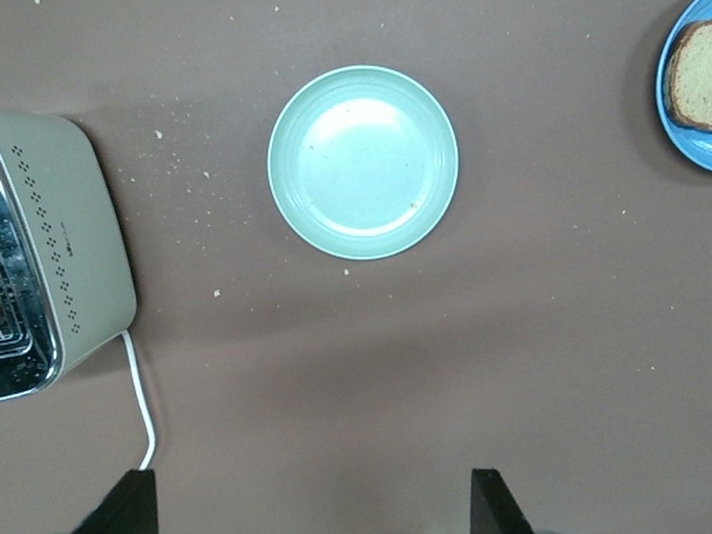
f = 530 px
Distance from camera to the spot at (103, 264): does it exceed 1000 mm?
no
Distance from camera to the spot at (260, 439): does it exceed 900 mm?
no
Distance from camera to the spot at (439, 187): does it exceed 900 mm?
no
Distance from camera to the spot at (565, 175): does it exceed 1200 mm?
no
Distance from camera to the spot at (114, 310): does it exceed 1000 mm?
no
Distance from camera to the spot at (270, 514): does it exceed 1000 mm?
no
